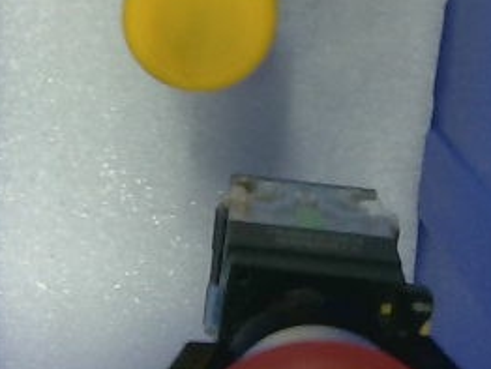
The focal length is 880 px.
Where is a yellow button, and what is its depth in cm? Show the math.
Pixel: (199, 8)
Edges: (124, 15), (276, 15)
Size in pixels = 276 - 124 = 152 px
True size: about 3.7 cm
Depth = focal length * true size / size in pixels = 880 * 3.7 / 152 = 21.4 cm
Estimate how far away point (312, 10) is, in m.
0.306
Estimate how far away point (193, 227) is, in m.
0.325
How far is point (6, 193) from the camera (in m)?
0.320
